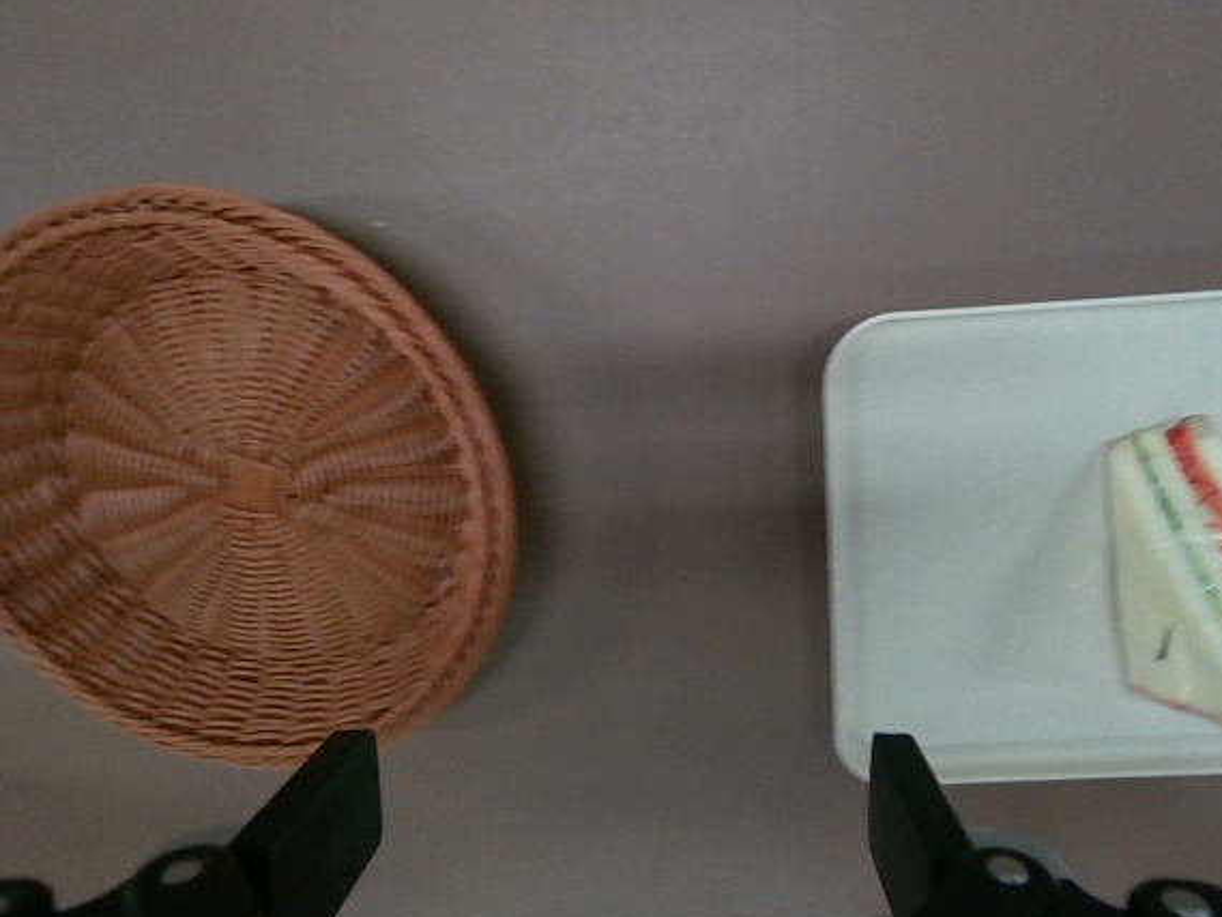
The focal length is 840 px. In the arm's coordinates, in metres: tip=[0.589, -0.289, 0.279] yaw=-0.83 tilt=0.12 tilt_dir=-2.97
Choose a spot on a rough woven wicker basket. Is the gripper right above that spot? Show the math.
Rough woven wicker basket: pixel (260, 507)
Spot straight below the gripper: (700, 437)
Offset right in the image ~ -0.233 m
Offset up in the image ~ -0.037 m
Image right, in the arm's axes = (cos(yaw), sin(yaw)) = (cos(-0.83), sin(-0.83)) = (0.675, -0.738)
Image up, in the arm's axes = (-sin(yaw), cos(yaw)) = (0.738, 0.675)
Move = offset right * image right + offset up * image up = -0.233 * (0.675, -0.738) + (-0.037) * (0.738, 0.675) = (-0.185, 0.147) m
Goal = tip + move = (0.589, -0.289) + (-0.185, 0.147) = (0.404, -0.142) m
Length of the move = sqrt((-0.185)**2 + 0.147**2) = 0.236 m
Lined up (within 0.02 m)? 0.236 >= 0.02, so no
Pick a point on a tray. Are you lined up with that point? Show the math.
Tray: pixel (971, 419)
Spot straight below the gripper: (700, 437)
Offset right in the image ~ 0.136 m
Offset up in the image ~ 0.010 m
Image right, in the arm's axes = (cos(yaw), sin(yaw)) = (cos(-0.83), sin(-0.83)) = (0.675, -0.738)
Image up, in the arm's axes = (-sin(yaw), cos(yaw)) = (0.738, 0.675)
Move = offset right * image right + offset up * image up = 0.136 * (0.675, -0.738) + 0.010 * (0.738, 0.675) = (0.099, -0.094) m
Goal = tip + move = (0.589, -0.289) + (0.099, -0.094) = (0.688, -0.383) m
Length of the move = sqrt(0.099**2 + (-0.094)**2) = 0.137 m
Lined up (within 0.02 m)? 0.137 >= 0.02, so no
